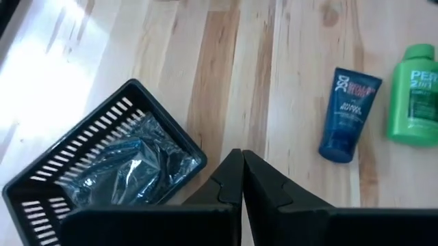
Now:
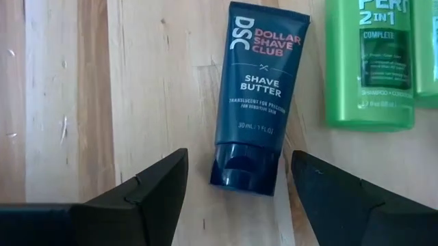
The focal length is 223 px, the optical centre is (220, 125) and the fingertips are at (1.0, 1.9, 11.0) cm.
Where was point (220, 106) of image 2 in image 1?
[328, 114]
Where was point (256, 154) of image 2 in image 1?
[345, 136]
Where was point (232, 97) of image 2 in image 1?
[335, 111]
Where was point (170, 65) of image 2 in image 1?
[299, 94]
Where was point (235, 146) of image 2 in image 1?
[334, 132]
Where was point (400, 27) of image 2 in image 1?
[435, 90]
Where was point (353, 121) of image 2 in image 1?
[403, 134]
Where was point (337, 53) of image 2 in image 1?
[396, 99]
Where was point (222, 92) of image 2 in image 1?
[329, 109]
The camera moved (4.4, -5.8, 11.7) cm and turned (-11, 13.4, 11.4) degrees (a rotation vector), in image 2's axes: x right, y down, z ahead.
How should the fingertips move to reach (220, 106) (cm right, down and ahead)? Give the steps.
Same point in image 1: (328, 114)
Lens distortion: small
Corrected for the turn = (328, 114) rotated by (11, -13.4, -11.4) degrees = (264, 57)
Parallax in y = 57 − 106 = -49 px
Pixels from centre = 57 − 125 = -68 px
Depth = (focal length × move down − pixels from centre × move ahead) ÷ parallax = (223 × (-5.8) − (-68) × 11.7) ÷ (-49) = (-1293.4 − (-795.6)) ÷ (-49) = -497.8 ÷ (-49) = 10.2 cm
Right of the camera = (x − centre x) × depth ÷ focal length = (220 − 220) × 10.2 ÷ 223 = 0.0 cm
Down from the camera = (y − centre y) × depth ÷ focal length = (106 − 125) × 10.2 ÷ 223 = -0.9 cm
From the fingertips = (right, down, depth) − fingertips = (0.0, -0.9, 10.2) − (1.0, 1.9, 11.0) = (-1.0, -2.8, -0.8) cm
Would the fingertips close on that exact spot? no
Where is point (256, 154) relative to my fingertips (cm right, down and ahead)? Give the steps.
Same point in image 1: (345, 136)
Lens distortion: small
Corrected for the turn = (345, 136) rotated by (11, -13.4, -11.4) degrees = (281, 76)
Parallax in y = 76 − 154 = -78 px
Pixels from centre = 76 − 125 = -49 px
Depth = (focal length × move down − pixels from centre × move ahead) ÷ parallax = (223 × (-5.8) − (-49) × 11.7) ÷ (-78) = (-1293.4 − (-573.3)) ÷ (-78) = -720.1 ÷ (-78) = 9.2 cm
Right of the camera = (x − centre x) × depth ÷ focal length = (256 − 220) × 9.2 ÷ 223 = 1.5 cm
Down from the camera = (y − centre y) × depth ÷ focal length = (154 − 125) × 9.2 ÷ 223 = 1.2 cm
From the fingertips = (right, down, depth) − fingertips = (1.5, 1.2, 9.2) − (1.0, 1.9, 11.0) = (0.5, -0.7, -1.8) cm
Would the fingertips close on that exact spot? maybe
